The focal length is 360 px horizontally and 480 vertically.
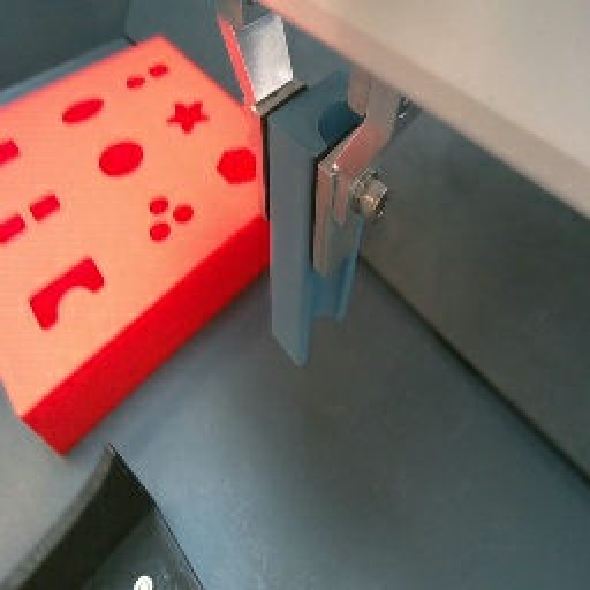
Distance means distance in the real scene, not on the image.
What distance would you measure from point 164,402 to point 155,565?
0.254 ft

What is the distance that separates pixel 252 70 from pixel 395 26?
0.221 feet

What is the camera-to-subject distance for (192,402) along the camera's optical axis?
249 millimetres

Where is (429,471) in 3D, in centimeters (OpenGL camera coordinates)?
(9.2, -8.6, -23.3)

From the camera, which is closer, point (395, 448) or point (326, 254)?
point (326, 254)

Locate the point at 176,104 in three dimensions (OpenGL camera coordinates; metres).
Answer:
(-0.102, 0.130, -0.325)

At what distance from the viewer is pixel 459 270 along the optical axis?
10.39 inches

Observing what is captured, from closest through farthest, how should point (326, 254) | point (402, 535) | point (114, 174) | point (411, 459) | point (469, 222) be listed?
point (326, 254) < point (402, 535) < point (411, 459) < point (469, 222) < point (114, 174)

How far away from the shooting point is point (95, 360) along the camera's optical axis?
21.2cm

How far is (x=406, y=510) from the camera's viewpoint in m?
0.222

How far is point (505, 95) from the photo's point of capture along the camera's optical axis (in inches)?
2.39

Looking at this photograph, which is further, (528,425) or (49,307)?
(528,425)

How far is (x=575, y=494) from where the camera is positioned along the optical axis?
22.9 centimetres

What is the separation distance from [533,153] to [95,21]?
538 millimetres

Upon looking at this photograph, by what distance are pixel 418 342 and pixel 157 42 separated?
0.343 meters

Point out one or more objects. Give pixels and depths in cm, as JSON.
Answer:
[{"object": "board", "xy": [95, 256], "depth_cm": 24.1}, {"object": "arch", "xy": [307, 233], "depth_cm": 14.1}]

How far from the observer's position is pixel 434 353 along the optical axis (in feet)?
0.897

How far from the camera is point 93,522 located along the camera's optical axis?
170 mm
